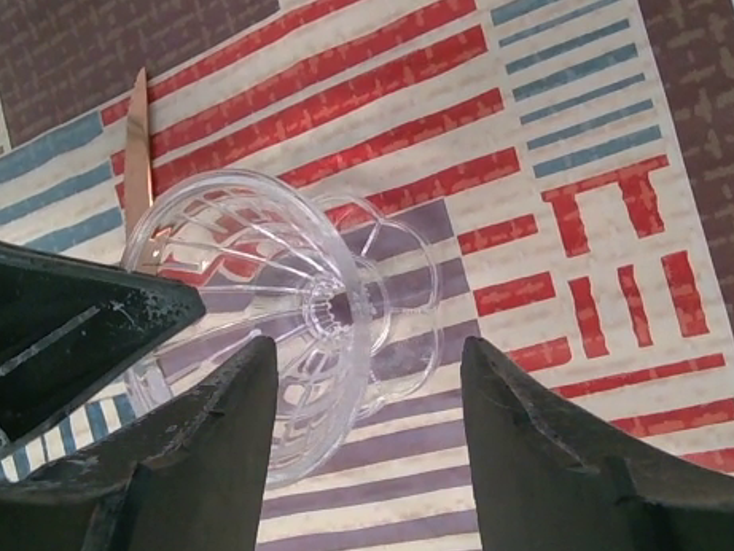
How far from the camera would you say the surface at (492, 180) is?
Estimated at 0.251m.
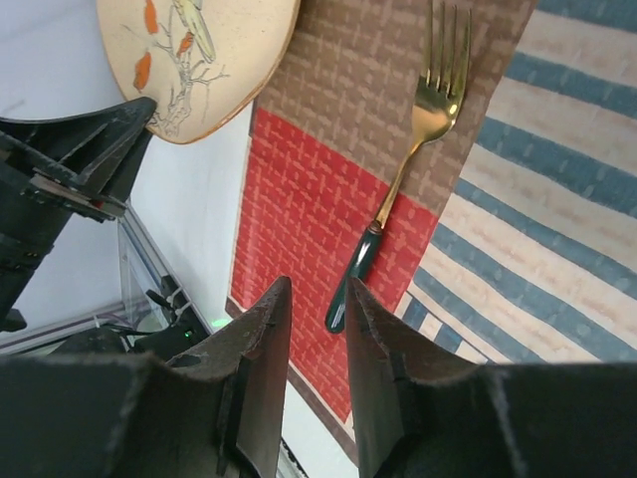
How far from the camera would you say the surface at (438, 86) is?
Estimated at 0.166m.
